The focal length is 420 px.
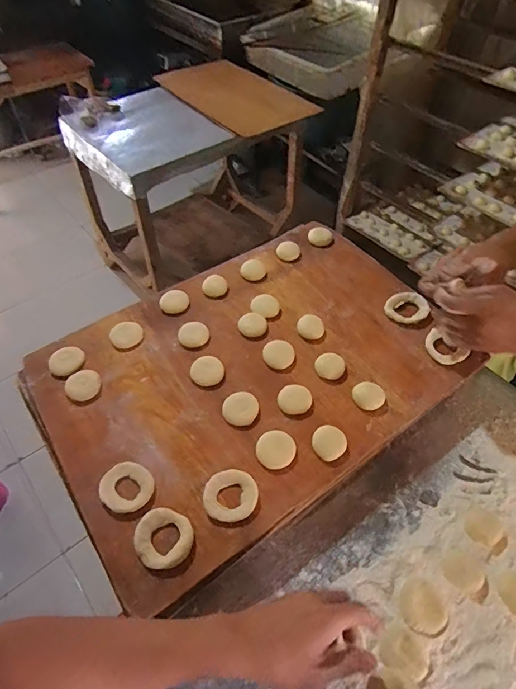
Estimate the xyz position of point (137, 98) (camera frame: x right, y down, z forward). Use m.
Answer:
(-0.530, -1.083, 1.845)

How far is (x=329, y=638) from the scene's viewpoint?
0.382 meters

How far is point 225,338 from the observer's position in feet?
2.211

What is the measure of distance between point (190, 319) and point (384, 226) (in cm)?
163.1

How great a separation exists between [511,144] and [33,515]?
6.597ft

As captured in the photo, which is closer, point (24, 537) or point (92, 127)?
point (24, 537)

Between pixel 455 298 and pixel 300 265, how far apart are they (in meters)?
0.295

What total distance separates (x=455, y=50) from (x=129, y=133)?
1484 millimetres

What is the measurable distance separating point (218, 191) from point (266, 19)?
2.948ft

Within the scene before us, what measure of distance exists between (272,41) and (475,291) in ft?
6.725

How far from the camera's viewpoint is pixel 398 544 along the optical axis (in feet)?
1.759

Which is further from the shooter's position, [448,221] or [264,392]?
[448,221]

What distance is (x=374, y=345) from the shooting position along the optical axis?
2.167ft

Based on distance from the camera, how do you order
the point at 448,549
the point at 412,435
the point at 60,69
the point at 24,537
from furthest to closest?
1. the point at 60,69
2. the point at 24,537
3. the point at 412,435
4. the point at 448,549

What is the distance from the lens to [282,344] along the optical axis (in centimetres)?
64.6

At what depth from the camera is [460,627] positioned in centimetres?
47.7

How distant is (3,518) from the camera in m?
1.394

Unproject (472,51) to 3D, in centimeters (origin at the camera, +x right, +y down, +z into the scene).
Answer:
(92.4, -125.8, 180.5)

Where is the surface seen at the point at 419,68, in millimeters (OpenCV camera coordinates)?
(595, -1018, 1548)

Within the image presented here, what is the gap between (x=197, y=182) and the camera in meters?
2.430

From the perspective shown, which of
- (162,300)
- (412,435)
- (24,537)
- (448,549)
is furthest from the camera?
(24,537)

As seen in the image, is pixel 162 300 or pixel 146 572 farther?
pixel 162 300

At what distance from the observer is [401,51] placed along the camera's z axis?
1.551 metres
